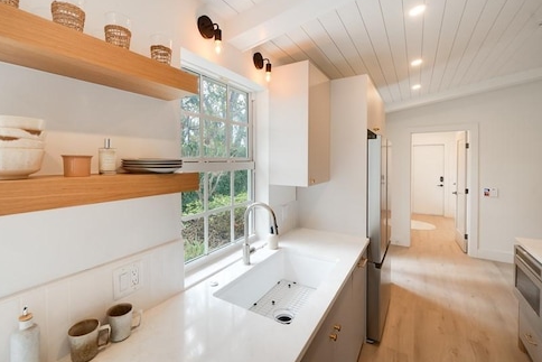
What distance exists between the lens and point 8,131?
0.53 m

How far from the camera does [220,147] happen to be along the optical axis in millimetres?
1751

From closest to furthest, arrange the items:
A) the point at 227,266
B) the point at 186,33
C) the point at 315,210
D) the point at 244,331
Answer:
the point at 244,331 < the point at 186,33 < the point at 227,266 < the point at 315,210

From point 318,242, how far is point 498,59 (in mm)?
2989

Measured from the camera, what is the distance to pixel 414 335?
2.47 metres

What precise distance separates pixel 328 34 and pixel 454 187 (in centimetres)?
645

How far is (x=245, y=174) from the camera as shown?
2.04 metres

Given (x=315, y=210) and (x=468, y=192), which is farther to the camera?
(x=468, y=192)

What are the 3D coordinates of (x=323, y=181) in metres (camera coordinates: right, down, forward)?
(0.41, -0.01, 2.12)

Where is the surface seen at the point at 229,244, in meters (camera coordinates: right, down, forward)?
(-0.32, 0.46, 1.87)

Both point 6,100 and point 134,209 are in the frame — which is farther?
point 134,209

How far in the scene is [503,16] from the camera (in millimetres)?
1883

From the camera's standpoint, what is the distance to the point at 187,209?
4.97ft

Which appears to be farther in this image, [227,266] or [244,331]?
[227,266]

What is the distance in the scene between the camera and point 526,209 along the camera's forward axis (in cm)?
399

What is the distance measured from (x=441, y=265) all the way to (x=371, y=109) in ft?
9.92

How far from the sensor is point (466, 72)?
3246 mm

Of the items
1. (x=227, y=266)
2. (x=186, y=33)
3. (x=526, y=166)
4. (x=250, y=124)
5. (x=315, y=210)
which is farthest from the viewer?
(x=526, y=166)

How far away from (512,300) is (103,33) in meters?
4.36

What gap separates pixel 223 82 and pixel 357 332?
2.06m

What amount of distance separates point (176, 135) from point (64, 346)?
2.89ft

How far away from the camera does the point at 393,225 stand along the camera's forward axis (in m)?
4.75

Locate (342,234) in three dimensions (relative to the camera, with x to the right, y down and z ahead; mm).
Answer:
(599, 451, 2282)
